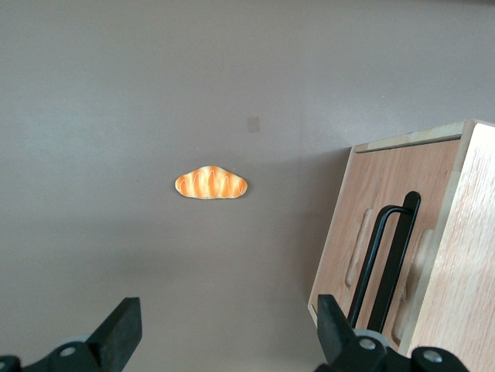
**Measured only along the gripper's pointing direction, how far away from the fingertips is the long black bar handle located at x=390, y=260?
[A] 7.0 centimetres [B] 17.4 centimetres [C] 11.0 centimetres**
B

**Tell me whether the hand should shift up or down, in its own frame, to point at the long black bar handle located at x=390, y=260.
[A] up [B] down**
B

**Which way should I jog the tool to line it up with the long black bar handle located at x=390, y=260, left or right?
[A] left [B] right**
B

